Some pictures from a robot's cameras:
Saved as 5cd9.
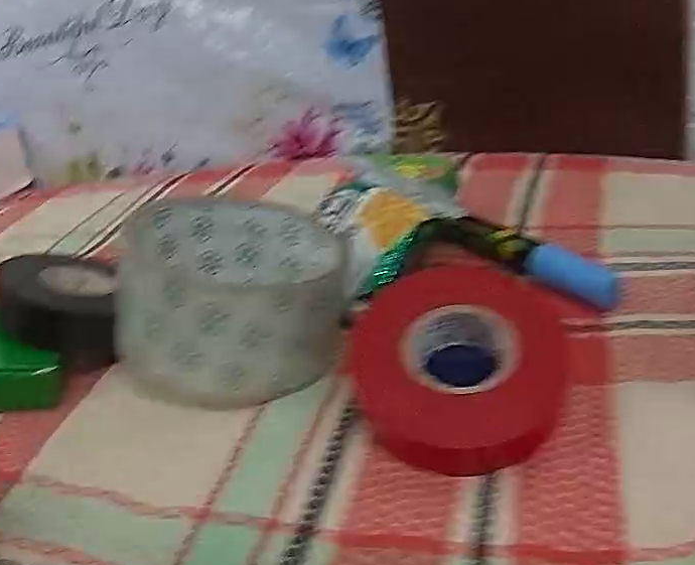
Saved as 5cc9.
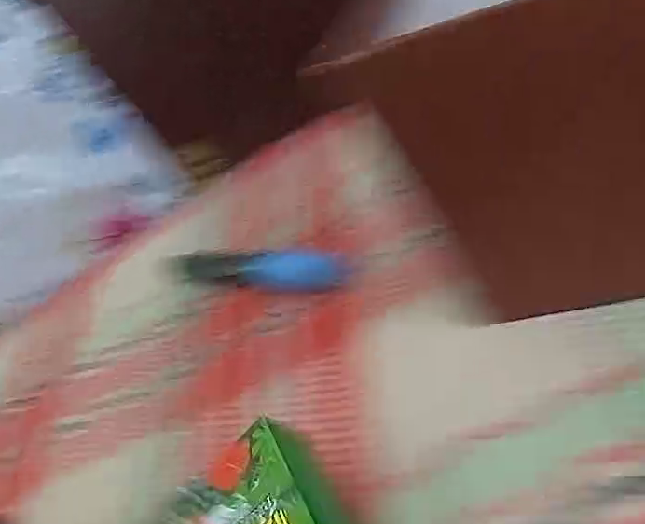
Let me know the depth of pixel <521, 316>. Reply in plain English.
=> Pixel <521, 316> is at a depth of 23.2 centimeters.
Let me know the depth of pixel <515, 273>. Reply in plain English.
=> By my estimate, pixel <515, 273> is 22.9 centimeters from the camera.
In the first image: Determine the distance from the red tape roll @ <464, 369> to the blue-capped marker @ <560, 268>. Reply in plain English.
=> The 3D distance between the red tape roll @ <464, 369> and the blue-capped marker @ <560, 268> comes to 9.8 centimeters.
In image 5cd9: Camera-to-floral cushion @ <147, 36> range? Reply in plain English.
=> The camera depth at the floral cushion @ <147, 36> is 54.1 centimeters.
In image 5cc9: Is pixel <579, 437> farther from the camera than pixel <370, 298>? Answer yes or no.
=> no
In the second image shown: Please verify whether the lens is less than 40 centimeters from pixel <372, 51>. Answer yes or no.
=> yes
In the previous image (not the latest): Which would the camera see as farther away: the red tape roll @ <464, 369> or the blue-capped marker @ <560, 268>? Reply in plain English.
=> Between the red tape roll @ <464, 369> and the blue-capped marker @ <560, 268>, the greater distance from the camera belongs to the blue-capped marker.
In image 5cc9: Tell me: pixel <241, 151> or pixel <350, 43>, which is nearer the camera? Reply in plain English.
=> When pixel <241, 151> and pixel <350, 43> are compared by distance to the camera, the closer is pixel <350, 43>.
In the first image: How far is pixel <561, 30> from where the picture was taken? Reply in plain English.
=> By my estimate, pixel <561, 30> is 46.4 centimeters from the camera.
